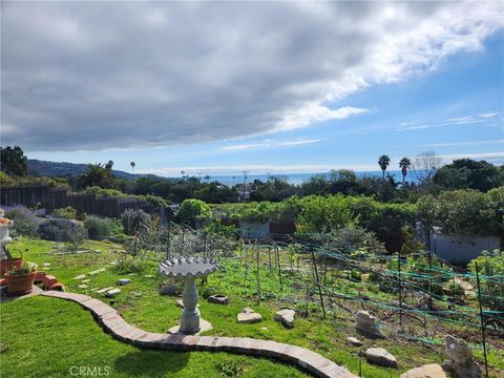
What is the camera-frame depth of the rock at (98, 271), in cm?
653.9
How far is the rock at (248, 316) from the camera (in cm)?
425.0
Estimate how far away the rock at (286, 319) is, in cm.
418.6
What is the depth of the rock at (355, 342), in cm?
369.3
